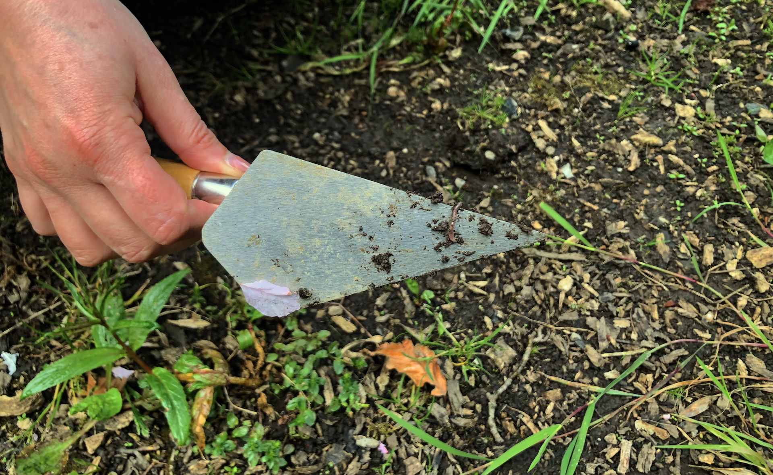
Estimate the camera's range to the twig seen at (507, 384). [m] ~0.294 meters
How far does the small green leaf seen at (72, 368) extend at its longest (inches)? ~2.0 inches
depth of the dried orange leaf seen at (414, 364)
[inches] ~11.5 inches
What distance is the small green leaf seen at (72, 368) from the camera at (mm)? ~258 millimeters
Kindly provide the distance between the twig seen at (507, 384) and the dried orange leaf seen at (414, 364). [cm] ~5.2 centimeters
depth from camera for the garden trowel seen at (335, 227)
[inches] ~9.8 inches
